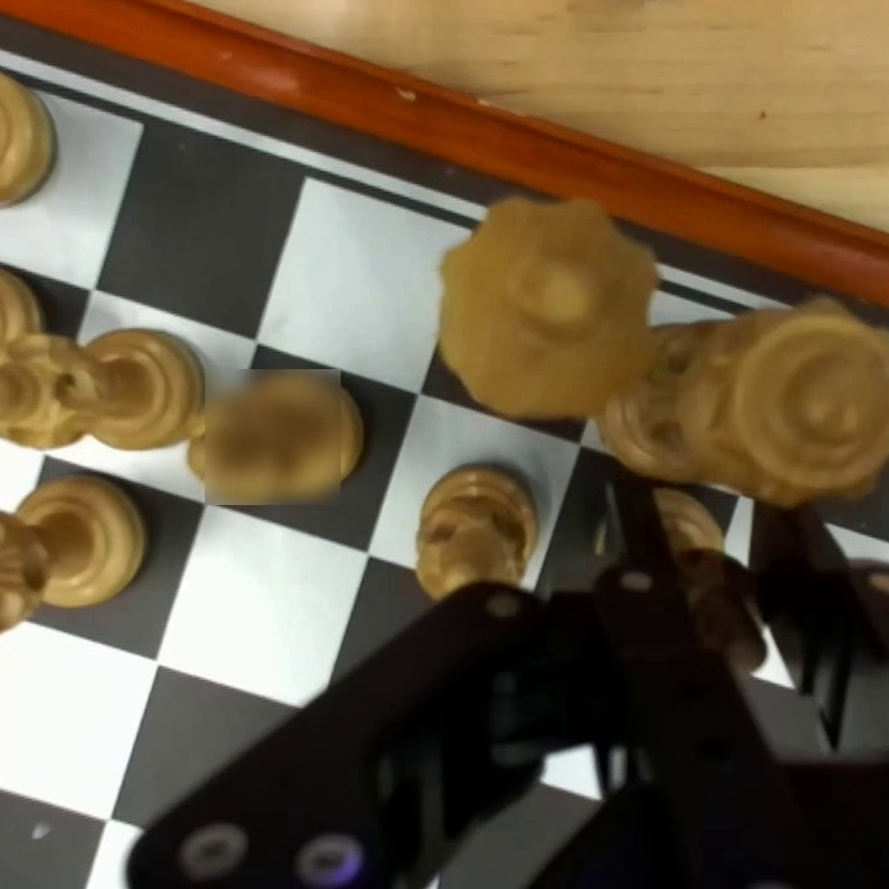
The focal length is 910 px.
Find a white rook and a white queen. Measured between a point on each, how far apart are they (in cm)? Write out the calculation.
White rook: pixel (695, 525), depth: about 20.2 cm
White queen: pixel (774, 398), depth: about 11.1 cm
Gap across the image: about 2.4 cm
Depth gap = 20.2 - 11.1 = 9.1 cm
Straight-line distance = sqrt(gap across the image^2 + depth gap^2) = sqrt(2.4^2 + 9.1^2) = 9.4 cm
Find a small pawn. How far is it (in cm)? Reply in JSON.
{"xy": [484, 510], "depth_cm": 17.2}
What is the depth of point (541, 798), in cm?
21.7
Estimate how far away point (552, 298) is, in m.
0.09
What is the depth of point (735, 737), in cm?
8.8
